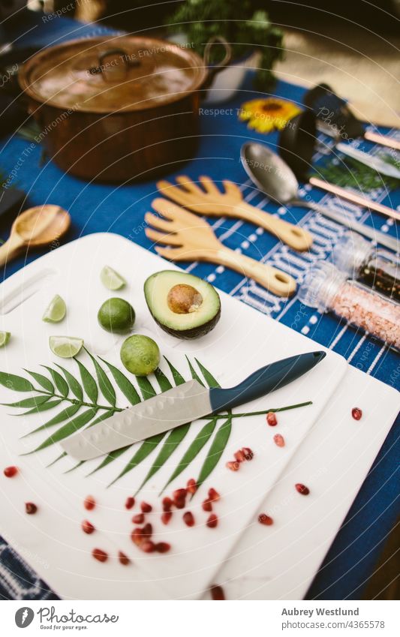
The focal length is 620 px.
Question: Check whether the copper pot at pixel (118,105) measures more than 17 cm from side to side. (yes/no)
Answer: Yes

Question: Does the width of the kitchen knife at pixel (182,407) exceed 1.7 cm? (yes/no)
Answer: Yes

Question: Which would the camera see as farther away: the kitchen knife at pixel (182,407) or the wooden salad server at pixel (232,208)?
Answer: The wooden salad server

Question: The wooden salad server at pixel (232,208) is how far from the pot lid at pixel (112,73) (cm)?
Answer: 24.1 cm

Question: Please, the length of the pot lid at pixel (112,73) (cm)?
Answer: 25.4 cm

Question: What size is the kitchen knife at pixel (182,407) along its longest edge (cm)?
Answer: 28.6 cm

